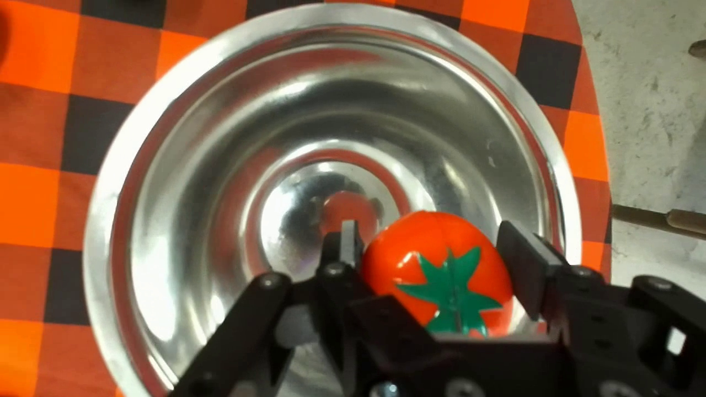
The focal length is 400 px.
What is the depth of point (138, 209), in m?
0.160
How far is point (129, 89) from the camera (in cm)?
20.9
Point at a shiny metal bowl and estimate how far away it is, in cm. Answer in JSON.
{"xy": [104, 209], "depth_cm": 14.7}
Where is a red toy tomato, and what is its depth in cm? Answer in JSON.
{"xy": [436, 237], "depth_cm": 14.6}
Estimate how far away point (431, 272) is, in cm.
14.0
